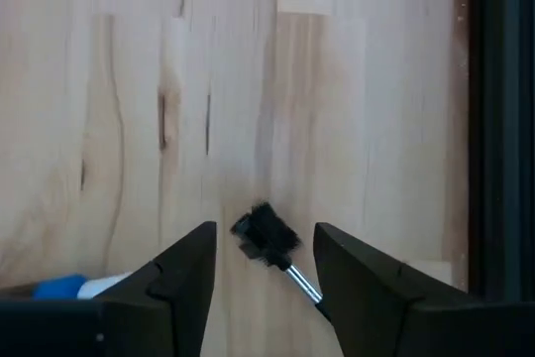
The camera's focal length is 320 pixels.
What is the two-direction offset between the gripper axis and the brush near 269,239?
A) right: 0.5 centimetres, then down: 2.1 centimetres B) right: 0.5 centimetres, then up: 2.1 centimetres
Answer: A) right: 0.5 centimetres, then down: 2.1 centimetres
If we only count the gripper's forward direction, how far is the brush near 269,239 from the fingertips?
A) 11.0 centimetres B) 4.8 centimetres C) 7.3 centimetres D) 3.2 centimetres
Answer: D) 3.2 centimetres
